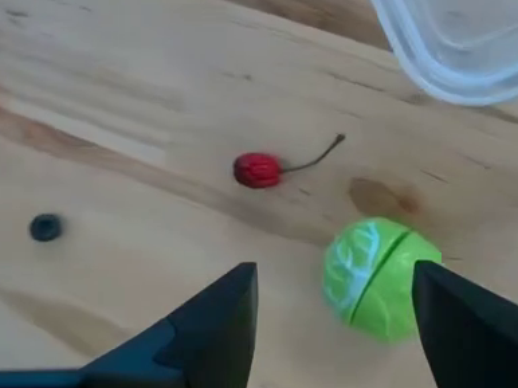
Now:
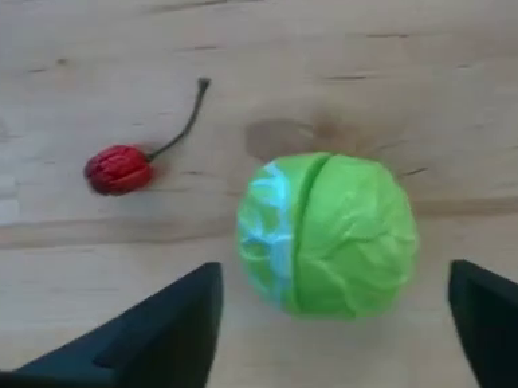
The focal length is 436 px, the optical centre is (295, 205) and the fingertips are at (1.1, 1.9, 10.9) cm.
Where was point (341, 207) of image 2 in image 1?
[407, 271]
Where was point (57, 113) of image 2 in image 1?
[224, 108]
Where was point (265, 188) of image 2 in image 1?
[364, 238]
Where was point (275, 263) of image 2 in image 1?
[351, 287]
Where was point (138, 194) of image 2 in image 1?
[261, 190]
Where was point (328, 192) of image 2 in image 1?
[402, 258]
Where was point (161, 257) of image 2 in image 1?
[254, 237]
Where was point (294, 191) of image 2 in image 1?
[383, 249]
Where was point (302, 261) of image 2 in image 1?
[368, 293]
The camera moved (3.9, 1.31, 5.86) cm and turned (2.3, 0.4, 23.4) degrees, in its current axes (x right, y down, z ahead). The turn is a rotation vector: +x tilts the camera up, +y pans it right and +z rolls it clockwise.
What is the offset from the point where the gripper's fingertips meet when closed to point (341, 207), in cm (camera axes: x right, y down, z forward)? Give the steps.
In image 1: (407, 271)
Lens distortion: small
Without the rotation = (407, 271) rotated by (-2.3, -0.4, -23.4) degrees = (425, 239)
Parallax in x = 425 − 341 = 84 px
Pixels from centre = 425 − 295 = 130 px
Depth = (focal length × move right − pixels from centre × move ahead) / parallax = (436 × 3.9 − 130 × 5.86) / 84 = (1700.4 − 761.8) / 84 = 938.6 / 84 = 11.2 cm
Right of the camera = (x − centre x) × depth / focal length = (341 − 295) × 11.2 / 436 = 1.2 cm
Down from the camera = (y − centre y) × depth / focal length = (207 − 205) × 11.2 / 436 = 0.1 cm
From the fingertips = (right, down, depth) − fingertips = (1.2, 0.1, 11.2) − (1.1, 1.9, 10.9) = (0.1, -1.8, 0.3) cm
Between the fingers? maybe
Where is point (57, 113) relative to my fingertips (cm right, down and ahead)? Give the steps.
In image 1: (224, 108)
Lens distortion: small
Without the rotation = (224, 108) rotated by (-2.3, -0.4, -23.4) degrees = (192, 162)
Parallax in x = 192 − 57 = 135 px
Pixels from centre = 192 − 295 = -103 px
Depth = (focal length × move right − pixels from centre × move ahead) / parallax = (436 × 3.9 − (-103) × 5.86) / 135 = (1700.4 − (-603.58)) / 135 = 2303.98 / 135 = 17.1 cm
Right of the camera = (x − centre x) × depth / focal length = (57 − 295) × 17.1 / 436 = -9.3 cm
Down from the camera = (y − centre y) × depth / focal length = (113 − 205) × 17.1 / 436 = -3.6 cm
From the fingertips = (right, down, depth) − fingertips = (-9.3, -3.6, 17.1) − (1.1, 1.9, 10.9) = (-10.4, -5.5, 6.2) cm
Between the fingers? no
